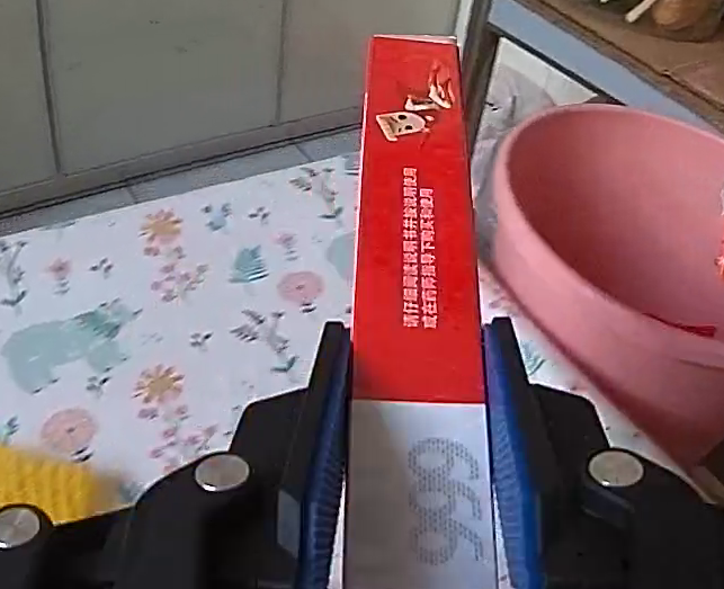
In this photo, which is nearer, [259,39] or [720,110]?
[720,110]

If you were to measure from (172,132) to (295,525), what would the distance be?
3.617 ft

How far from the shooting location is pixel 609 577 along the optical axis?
0.07m

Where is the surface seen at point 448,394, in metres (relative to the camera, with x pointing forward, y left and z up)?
(0.115, -0.014, -0.017)

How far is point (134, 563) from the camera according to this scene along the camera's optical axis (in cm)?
6.9

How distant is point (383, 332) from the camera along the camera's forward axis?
0.12 m

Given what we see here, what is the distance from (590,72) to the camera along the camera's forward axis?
56.9 cm

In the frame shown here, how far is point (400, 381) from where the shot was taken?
117 mm

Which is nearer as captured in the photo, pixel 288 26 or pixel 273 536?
pixel 273 536

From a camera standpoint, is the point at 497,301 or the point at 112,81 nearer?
the point at 497,301

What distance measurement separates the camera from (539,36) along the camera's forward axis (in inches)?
23.63

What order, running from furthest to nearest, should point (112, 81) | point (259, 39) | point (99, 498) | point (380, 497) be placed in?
point (259, 39)
point (112, 81)
point (99, 498)
point (380, 497)

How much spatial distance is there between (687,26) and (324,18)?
703 mm

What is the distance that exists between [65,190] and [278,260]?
0.84 metres

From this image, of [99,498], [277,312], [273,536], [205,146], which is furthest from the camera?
[205,146]

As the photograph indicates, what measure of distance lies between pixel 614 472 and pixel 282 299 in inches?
10.47

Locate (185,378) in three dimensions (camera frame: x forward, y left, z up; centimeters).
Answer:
(29.6, 7.7, -3.8)

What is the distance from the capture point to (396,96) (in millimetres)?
158

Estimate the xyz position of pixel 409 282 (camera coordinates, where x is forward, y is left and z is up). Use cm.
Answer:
(12.9, -0.9, 0.2)

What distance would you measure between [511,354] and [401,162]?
5.4 cm

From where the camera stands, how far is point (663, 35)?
55.4 centimetres

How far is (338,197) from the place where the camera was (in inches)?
15.12

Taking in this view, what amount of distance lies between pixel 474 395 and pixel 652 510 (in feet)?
0.15
